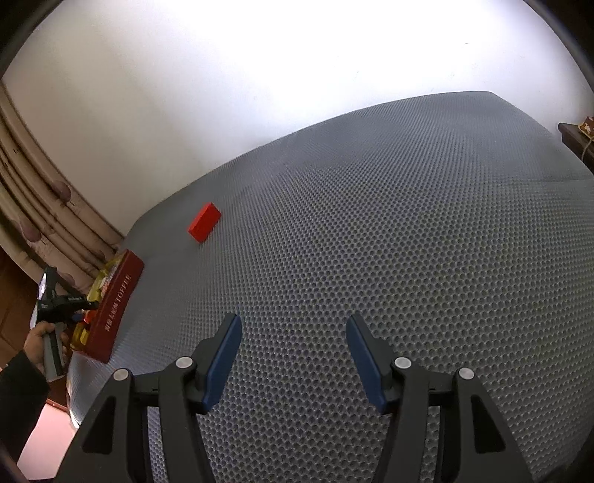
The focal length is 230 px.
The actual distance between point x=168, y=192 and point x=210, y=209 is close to 45 cm.
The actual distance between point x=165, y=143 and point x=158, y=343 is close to 54 cm.
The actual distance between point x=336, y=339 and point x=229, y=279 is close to 14 cm.
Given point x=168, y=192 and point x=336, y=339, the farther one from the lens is point x=168, y=192.
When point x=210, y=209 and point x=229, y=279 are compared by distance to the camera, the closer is point x=229, y=279.
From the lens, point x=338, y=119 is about 39 cm away.
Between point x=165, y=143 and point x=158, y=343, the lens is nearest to point x=158, y=343.
